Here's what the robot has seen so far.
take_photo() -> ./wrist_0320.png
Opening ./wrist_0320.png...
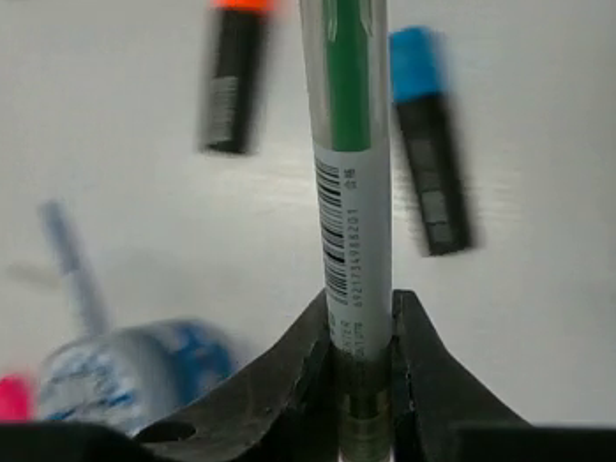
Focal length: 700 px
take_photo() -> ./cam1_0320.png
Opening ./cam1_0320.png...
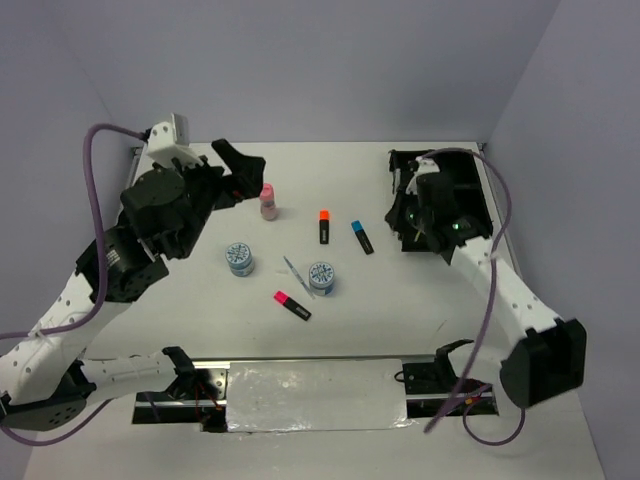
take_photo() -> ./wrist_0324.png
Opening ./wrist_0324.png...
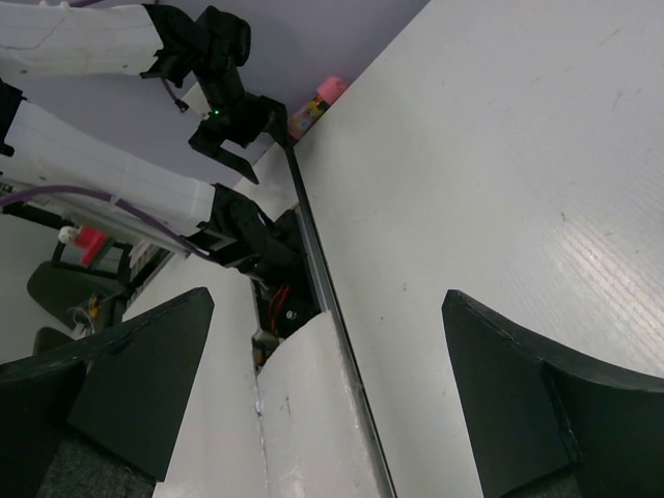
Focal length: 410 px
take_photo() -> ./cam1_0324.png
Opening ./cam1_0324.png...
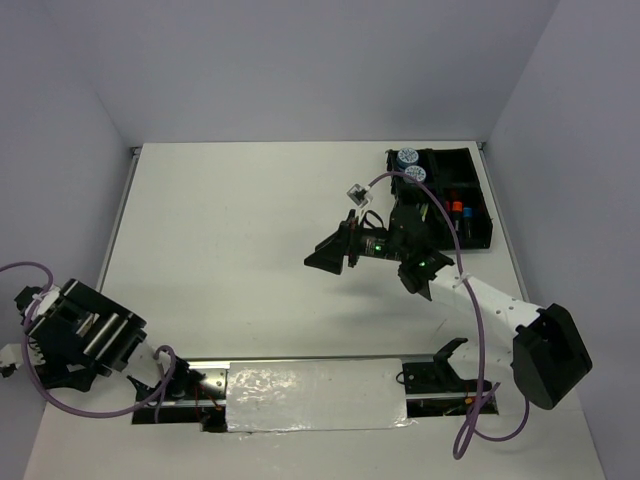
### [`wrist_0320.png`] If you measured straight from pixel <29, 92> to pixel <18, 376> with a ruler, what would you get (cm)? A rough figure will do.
16

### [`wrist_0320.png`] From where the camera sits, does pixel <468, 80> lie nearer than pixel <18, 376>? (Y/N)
Y

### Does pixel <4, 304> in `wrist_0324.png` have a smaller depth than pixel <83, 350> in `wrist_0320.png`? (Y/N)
N

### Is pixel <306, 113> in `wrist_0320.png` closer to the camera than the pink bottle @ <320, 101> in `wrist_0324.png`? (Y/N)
Y

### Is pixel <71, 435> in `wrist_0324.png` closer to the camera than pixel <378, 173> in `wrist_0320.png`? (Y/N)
Y

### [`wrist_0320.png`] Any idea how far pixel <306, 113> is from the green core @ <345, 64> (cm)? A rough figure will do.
27

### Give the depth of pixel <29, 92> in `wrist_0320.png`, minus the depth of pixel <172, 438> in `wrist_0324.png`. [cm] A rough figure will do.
30

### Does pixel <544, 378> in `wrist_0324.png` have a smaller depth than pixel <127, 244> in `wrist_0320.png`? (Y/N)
Y

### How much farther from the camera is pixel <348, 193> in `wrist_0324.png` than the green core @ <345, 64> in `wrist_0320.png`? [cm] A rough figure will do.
47

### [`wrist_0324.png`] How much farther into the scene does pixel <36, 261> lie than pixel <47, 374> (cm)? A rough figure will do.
239

